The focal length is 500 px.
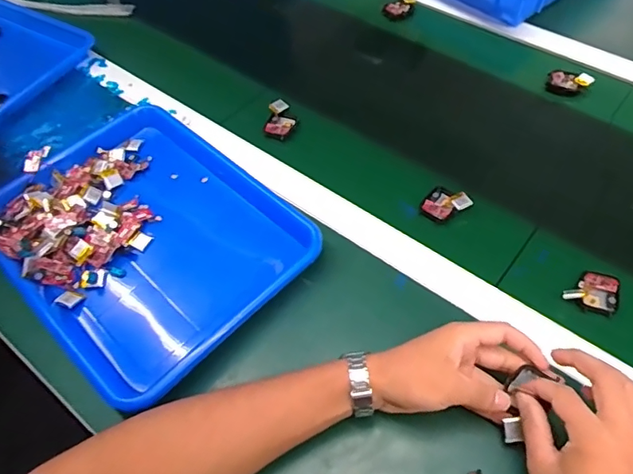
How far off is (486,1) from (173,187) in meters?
0.528

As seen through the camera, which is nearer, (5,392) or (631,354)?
(631,354)

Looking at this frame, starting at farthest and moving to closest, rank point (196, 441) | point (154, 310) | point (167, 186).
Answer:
point (167, 186) > point (154, 310) > point (196, 441)

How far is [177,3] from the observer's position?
1.222m

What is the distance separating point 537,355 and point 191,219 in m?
0.389

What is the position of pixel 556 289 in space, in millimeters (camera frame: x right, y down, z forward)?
(240, 53, 486)

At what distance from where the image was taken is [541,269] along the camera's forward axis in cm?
50.1

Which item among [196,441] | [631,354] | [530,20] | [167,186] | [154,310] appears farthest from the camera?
[530,20]

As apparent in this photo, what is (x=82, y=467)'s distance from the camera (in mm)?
369

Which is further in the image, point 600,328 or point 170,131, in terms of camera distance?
point 170,131

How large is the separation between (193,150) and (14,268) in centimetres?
23.3

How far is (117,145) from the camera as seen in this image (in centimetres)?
63.6

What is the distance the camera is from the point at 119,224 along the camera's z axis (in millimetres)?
559

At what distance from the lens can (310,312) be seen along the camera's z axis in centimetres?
52.6

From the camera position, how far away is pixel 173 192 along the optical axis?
60.2 cm

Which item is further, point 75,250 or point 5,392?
point 5,392

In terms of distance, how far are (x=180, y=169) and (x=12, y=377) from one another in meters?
0.332

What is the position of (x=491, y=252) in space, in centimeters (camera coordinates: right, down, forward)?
(18.8, 1.7, 52.7)

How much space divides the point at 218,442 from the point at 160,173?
0.349 m

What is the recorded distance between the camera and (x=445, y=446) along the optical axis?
41.9cm

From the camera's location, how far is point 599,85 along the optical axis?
642 mm

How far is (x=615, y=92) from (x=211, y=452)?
2.102ft

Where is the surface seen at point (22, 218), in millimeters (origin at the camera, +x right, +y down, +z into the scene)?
(-317, -20, 569)
